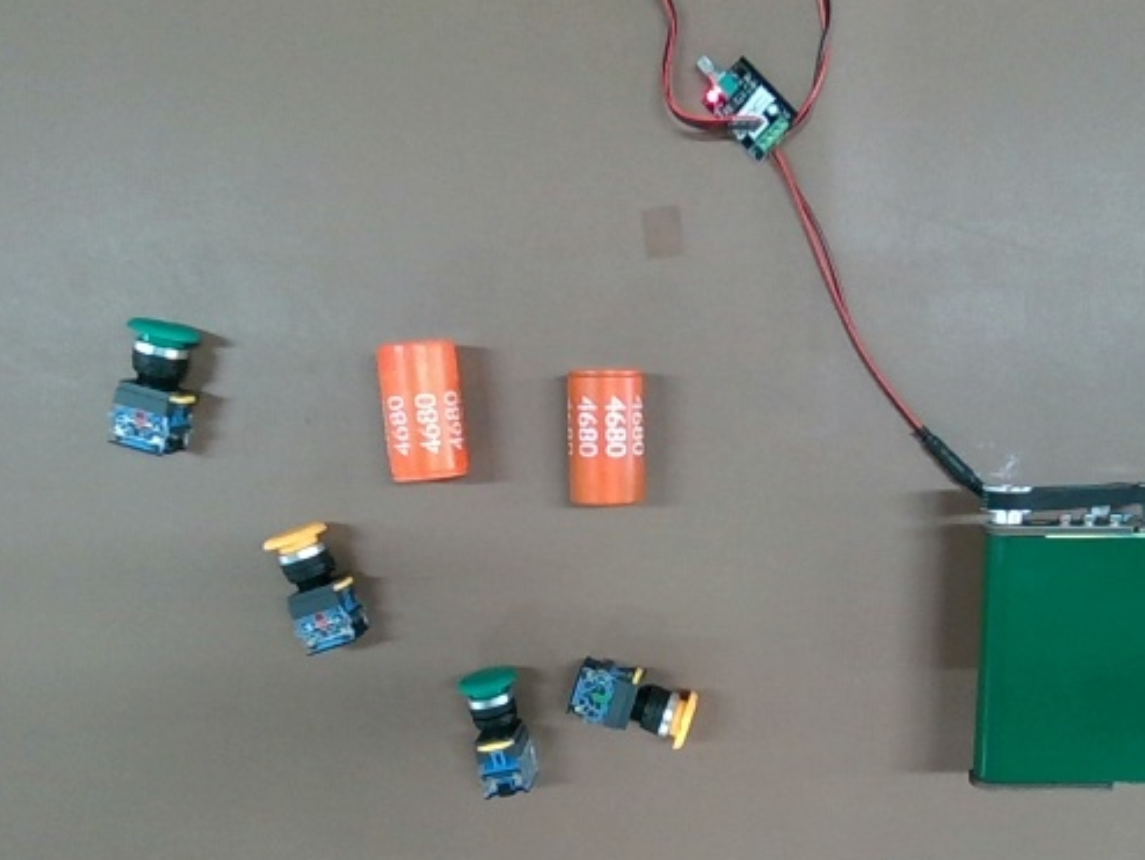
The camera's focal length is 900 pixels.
Width of the orange cylinder at column 418, row 369 please. Measure in centimeters.
4.5 cm wide.

Give me the longest visible dimension of the orange cylinder at column 418, row 369. Measure in centimeters.
8.1 cm.

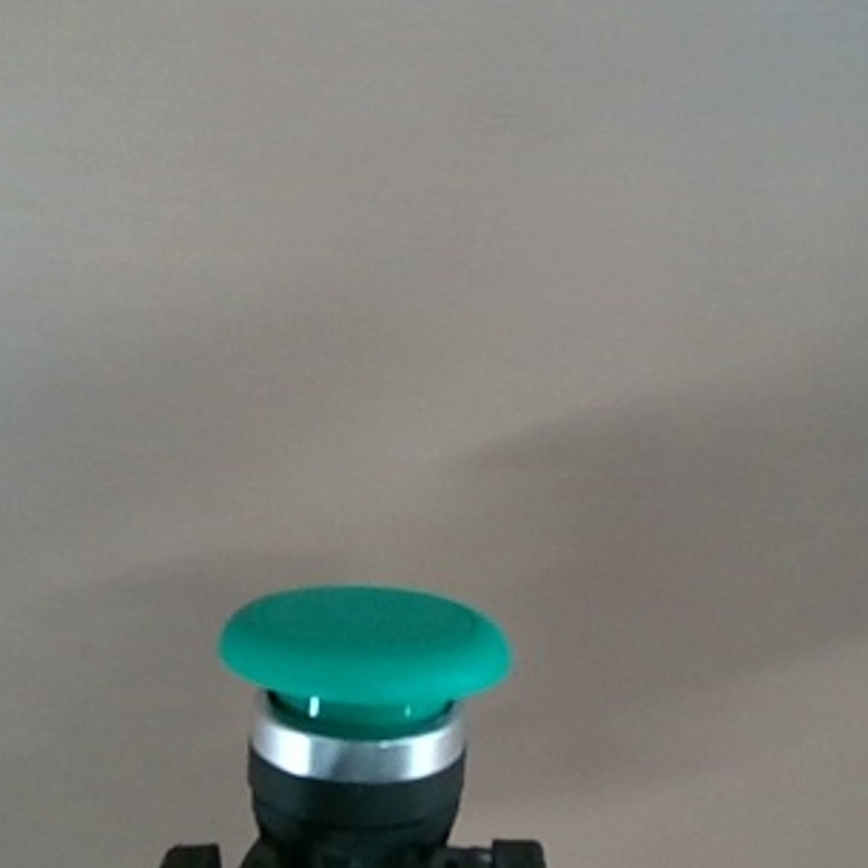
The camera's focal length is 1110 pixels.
Give me the longest visible dimension of the green-capped button. Measure in centimeters.
3.7 cm.

